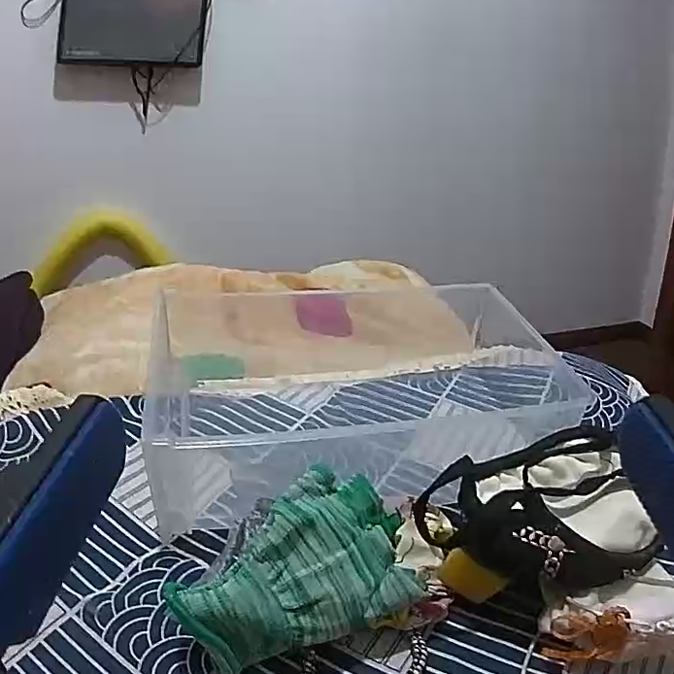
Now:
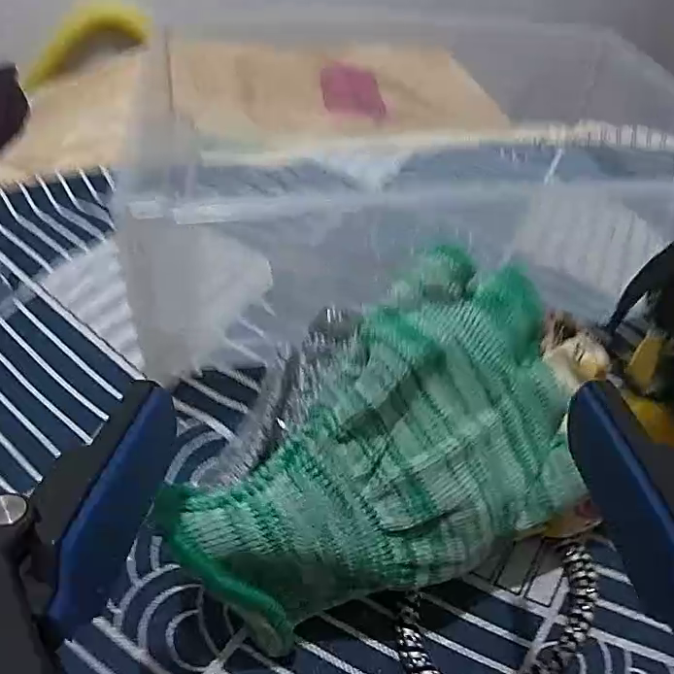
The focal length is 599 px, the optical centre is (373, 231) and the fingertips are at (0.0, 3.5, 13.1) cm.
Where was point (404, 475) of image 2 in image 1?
[293, 580]
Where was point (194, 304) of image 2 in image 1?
[188, 494]
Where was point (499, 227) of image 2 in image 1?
[394, 442]
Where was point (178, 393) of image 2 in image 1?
[176, 544]
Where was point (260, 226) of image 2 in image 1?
[224, 452]
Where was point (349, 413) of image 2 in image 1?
[262, 547]
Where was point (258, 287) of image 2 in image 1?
[225, 485]
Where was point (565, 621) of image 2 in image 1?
out of view
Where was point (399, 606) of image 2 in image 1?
[303, 662]
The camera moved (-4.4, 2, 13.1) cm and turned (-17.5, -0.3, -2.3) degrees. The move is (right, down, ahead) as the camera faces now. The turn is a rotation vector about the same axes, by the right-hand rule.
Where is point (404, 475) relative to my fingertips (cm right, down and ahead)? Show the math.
In image 1: (293, 580)
Lens distortion: too large to triangulate
Depth ≈ 12.4 cm
Right of the camera ≈ 0.7 cm
Down from the camera ≈ 5.4 cm
Offset = (right, down, depth) - fingertips = (0.7, 5.4, 12.4) - (0.0, 3.5, 13.1) = (0.7, 1.9, -0.7) cm
Between the fingers? maybe
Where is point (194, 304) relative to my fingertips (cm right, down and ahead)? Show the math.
In image 1: (188, 494)
Lens distortion: too large to triangulate
Depth ≈ 16.9 cm
Right of the camera ≈ -5.2 cm
Down from the camera ≈ 2.1 cm
Offset = (right, down, depth) - fingertips = (-5.2, 2.1, 16.9) - (0.0, 3.5, 13.1) = (-5.2, -1.4, 3.8) cm
Between the fingers? no
